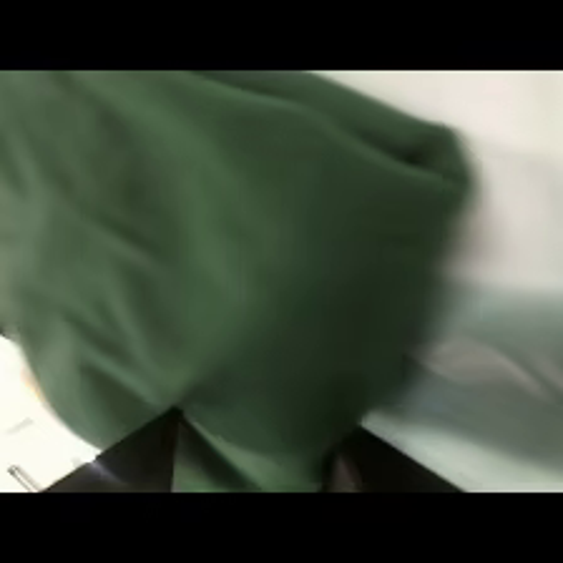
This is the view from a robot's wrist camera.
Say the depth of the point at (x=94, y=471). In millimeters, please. 140 millimeters
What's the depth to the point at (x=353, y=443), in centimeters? 16.3 centimeters
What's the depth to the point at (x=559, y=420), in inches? 5.0 inches
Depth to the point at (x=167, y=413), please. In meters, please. 0.186 meters
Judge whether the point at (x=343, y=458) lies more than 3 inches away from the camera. yes
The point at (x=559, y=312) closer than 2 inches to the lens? no
